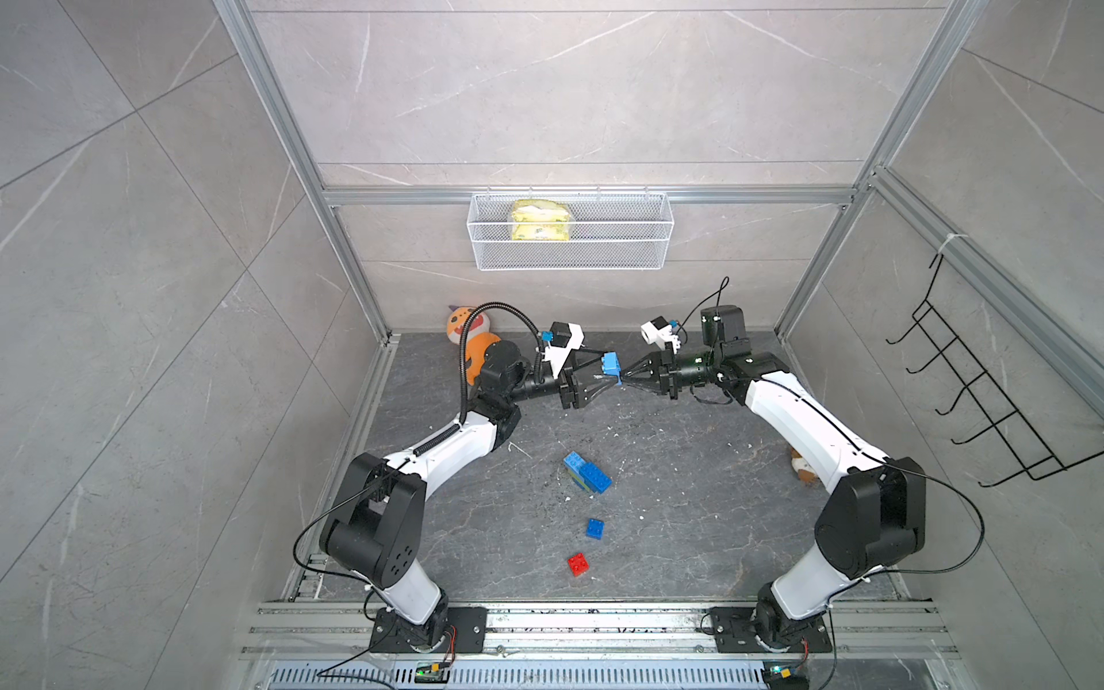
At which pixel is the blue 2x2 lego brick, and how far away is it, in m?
(595, 529), 0.850 m
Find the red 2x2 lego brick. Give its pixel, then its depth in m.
(578, 563), 0.812 m
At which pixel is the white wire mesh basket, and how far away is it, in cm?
(530, 232), 88.3 cm
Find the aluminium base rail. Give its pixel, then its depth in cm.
(272, 630), 77.1 cm
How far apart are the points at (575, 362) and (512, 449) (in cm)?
34.0
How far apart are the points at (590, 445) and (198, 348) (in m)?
0.750
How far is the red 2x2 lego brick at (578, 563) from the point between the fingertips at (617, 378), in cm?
37.3
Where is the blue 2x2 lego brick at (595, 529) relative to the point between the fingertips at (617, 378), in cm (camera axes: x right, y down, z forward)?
-3.2, 30.9, 10.0
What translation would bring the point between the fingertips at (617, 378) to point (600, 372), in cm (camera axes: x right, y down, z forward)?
-3.6, -1.0, -4.6
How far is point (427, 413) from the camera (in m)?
1.062
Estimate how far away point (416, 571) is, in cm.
56.9
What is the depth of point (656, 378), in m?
0.708
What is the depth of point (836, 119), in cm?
83.5
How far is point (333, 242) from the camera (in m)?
1.005
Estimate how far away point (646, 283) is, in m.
1.144
